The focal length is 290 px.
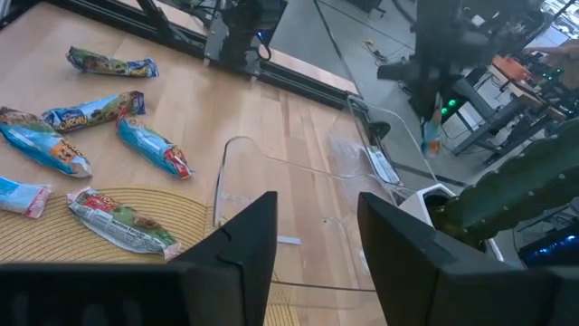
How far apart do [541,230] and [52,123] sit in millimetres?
3654

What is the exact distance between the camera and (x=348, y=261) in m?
0.448

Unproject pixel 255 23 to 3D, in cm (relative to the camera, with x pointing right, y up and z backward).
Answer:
(-6.3, 27.0, -56.8)

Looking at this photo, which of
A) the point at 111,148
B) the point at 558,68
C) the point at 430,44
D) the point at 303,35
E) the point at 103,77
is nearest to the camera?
the point at 111,148

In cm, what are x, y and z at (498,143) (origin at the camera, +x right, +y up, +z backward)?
(225.7, 19.5, -309.8)

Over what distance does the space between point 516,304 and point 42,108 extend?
0.499 m

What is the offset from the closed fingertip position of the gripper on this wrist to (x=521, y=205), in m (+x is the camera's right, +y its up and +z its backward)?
(0.243, -0.029, -0.204)

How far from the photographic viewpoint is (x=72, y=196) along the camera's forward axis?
306 mm

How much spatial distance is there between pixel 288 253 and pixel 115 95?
12.94 inches

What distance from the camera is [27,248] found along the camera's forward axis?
0.274 metres

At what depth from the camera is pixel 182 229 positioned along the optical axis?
358 millimetres

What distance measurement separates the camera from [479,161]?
11.040ft

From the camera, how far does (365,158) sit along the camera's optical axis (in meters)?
0.660

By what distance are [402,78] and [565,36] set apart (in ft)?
10.516

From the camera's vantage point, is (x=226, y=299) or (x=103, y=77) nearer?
(x=226, y=299)

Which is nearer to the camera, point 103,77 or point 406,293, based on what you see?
point 406,293

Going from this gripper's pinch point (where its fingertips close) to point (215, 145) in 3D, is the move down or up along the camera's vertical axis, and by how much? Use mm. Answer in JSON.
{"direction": "up", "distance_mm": 45}

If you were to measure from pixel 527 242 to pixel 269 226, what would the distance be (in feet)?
11.228

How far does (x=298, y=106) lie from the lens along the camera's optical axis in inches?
27.00

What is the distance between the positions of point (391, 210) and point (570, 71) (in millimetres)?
3564

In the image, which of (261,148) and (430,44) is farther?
(261,148)

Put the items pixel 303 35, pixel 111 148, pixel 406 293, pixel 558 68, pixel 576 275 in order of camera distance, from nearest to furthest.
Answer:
pixel 576 275
pixel 406 293
pixel 111 148
pixel 558 68
pixel 303 35

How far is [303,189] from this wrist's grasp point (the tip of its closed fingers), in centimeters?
40.0

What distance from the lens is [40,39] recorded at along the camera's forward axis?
0.458 m

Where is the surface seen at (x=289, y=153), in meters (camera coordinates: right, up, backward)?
(0.004, 0.016, -0.555)

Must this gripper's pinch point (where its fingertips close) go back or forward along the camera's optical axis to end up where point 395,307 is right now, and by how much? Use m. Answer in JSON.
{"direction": "back", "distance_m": 0.030}

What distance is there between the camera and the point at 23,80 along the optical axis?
396 mm
